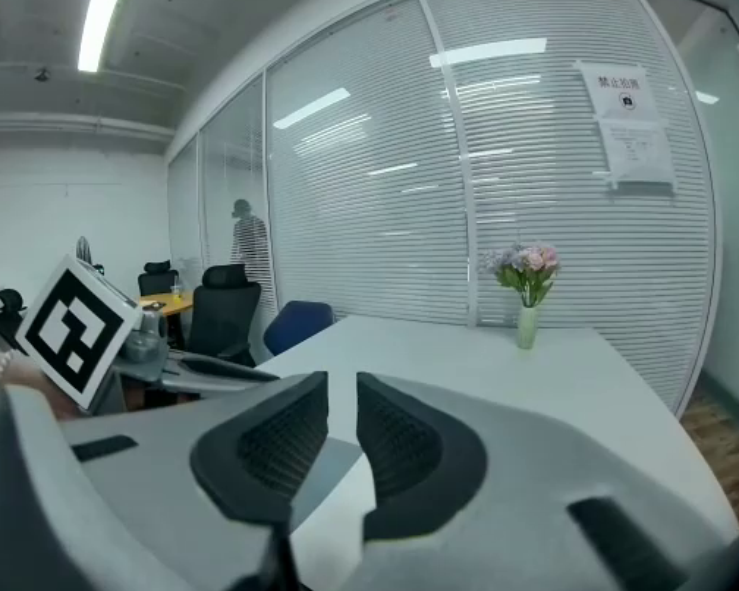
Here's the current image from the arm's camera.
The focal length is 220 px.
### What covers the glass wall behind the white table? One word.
Blinds

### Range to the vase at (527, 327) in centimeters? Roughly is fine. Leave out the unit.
59

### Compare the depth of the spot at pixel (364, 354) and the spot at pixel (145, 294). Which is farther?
spot at pixel (145, 294)

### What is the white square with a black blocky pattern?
It is a printed fiducial marker.

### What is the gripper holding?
The gripper isn't holding anything.

